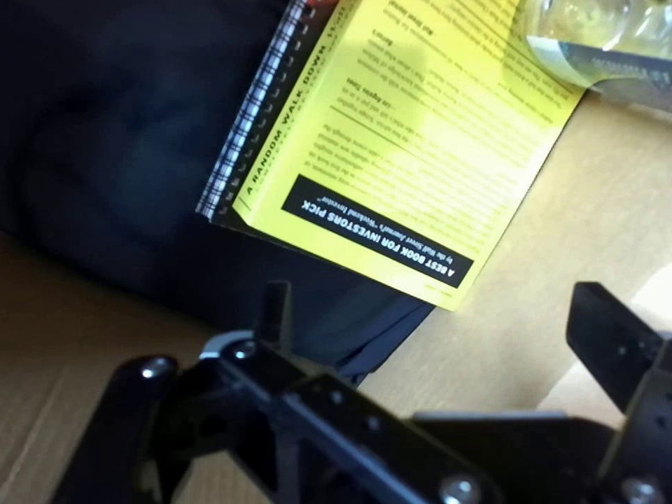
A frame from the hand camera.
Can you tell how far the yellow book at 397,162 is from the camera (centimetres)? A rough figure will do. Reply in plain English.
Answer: The camera is 27 centimeters from the yellow book at 397,162.
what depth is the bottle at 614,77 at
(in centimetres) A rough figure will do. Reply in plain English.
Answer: Roughly 23 centimeters.
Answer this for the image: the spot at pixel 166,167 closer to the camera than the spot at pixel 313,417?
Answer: Nope.
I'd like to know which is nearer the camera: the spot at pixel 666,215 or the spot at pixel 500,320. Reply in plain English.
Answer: The spot at pixel 666,215, by the look of it.
